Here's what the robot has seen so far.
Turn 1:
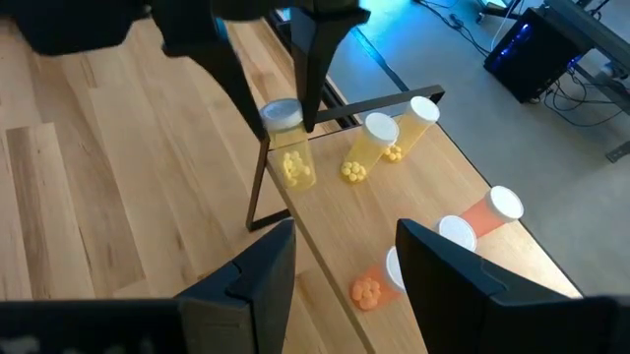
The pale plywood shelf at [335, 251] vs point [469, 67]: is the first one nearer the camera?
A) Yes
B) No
A)
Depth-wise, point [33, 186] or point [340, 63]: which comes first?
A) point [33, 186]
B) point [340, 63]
A)
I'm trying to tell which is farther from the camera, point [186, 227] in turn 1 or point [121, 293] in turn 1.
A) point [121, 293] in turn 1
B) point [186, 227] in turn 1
B)
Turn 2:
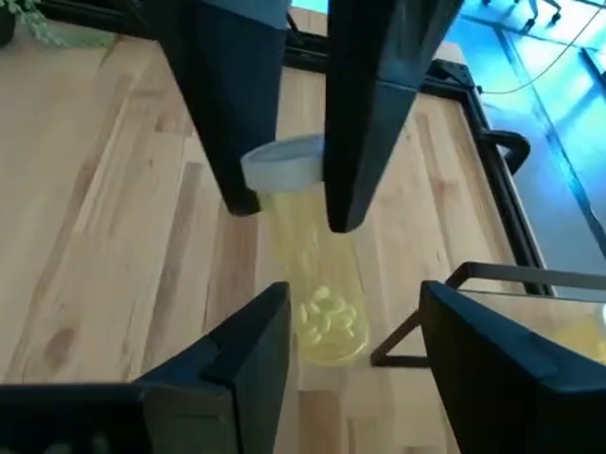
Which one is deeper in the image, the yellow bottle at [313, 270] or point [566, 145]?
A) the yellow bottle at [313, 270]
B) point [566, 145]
B)
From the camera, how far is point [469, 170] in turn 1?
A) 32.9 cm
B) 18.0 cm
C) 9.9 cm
A)
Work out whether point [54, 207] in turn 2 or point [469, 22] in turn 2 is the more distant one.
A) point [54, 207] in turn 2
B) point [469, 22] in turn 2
B)
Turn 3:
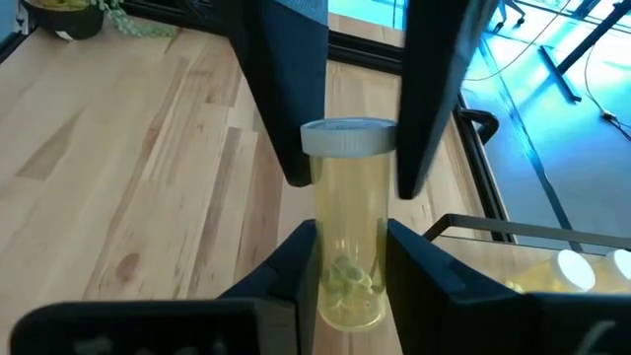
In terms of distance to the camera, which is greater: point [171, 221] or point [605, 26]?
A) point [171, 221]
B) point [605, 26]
B)
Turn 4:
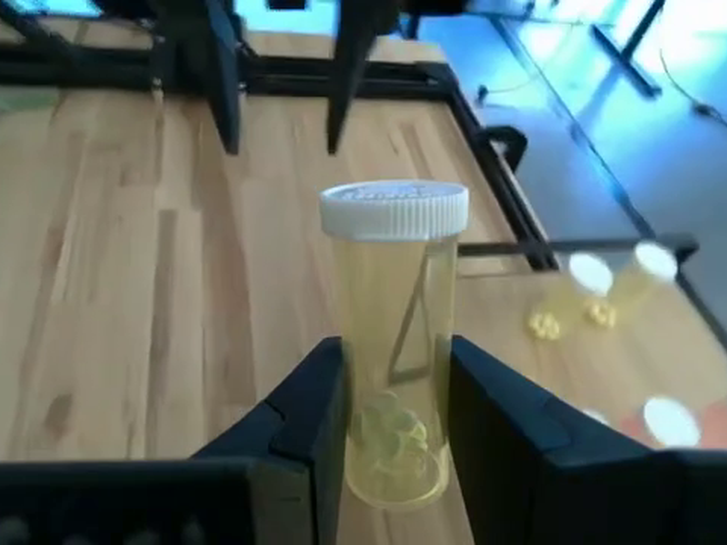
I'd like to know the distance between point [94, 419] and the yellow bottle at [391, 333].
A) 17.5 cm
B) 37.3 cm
B)
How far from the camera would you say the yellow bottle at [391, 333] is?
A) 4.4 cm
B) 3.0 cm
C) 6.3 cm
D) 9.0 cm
D)
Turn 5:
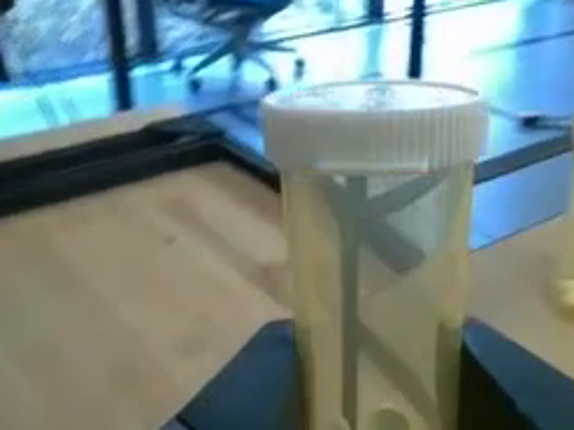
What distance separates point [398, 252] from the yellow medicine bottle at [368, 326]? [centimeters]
1.0 cm.
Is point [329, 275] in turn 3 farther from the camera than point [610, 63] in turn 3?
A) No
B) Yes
A)
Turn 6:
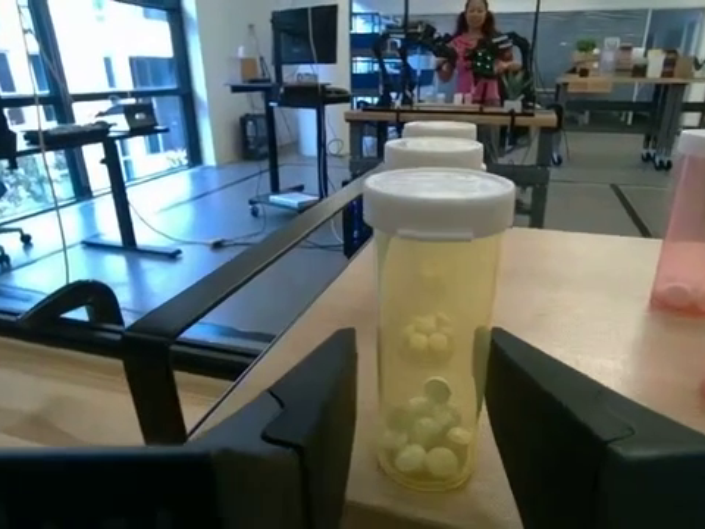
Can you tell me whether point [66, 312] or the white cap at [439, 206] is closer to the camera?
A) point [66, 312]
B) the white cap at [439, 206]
B)
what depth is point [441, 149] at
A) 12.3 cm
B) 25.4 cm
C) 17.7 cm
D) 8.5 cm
A)
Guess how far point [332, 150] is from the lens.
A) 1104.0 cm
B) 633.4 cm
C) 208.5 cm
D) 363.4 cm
D)
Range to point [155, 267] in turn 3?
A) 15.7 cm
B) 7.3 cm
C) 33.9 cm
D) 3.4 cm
C)
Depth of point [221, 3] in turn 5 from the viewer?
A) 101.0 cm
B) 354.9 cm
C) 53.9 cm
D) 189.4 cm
B)
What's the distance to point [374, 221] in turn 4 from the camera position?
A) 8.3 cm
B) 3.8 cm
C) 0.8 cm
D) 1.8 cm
A)
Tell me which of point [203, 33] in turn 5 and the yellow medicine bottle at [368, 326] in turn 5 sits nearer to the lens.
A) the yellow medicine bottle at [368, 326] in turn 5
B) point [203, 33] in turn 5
A)
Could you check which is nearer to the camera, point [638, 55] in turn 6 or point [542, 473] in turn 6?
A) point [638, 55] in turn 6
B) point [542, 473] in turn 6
B)
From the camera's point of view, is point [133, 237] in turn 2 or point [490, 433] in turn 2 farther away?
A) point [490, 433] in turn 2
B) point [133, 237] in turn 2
B)
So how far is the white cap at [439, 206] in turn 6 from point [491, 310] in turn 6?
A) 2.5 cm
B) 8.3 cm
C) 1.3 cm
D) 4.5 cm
A)
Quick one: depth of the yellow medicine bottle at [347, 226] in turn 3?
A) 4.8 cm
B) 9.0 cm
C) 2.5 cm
B)
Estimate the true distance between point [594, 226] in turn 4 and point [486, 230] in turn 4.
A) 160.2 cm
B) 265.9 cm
A)
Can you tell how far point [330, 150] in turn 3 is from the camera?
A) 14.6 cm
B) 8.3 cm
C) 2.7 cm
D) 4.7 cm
B)
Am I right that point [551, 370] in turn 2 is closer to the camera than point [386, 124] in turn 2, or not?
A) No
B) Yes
B)
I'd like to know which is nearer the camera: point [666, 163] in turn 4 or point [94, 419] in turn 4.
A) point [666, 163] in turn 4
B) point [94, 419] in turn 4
B)
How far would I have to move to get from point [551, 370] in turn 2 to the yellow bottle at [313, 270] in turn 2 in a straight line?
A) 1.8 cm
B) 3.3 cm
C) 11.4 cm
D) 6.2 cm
D)
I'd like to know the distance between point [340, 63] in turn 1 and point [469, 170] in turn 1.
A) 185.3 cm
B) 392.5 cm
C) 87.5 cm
A)
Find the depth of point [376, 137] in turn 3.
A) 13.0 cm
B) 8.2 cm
B)
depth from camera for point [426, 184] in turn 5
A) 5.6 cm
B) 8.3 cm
B)
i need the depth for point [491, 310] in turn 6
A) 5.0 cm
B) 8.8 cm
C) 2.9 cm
B)
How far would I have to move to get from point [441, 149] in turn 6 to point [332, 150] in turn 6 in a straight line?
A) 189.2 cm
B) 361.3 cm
B)
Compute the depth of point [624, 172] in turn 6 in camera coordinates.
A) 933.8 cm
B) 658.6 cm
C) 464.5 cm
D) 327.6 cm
C)
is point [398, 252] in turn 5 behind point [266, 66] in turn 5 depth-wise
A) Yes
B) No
B)
